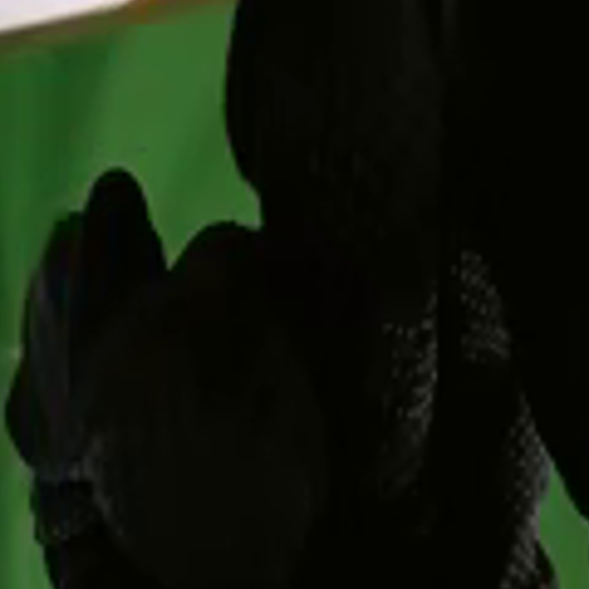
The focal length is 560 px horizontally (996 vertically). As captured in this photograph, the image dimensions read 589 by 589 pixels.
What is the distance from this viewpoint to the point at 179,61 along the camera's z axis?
4.330ft

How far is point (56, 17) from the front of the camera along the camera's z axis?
369 mm

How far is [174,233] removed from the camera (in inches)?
52.89

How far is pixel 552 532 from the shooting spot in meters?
1.383

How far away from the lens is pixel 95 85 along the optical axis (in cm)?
130.4

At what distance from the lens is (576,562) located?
1383 mm
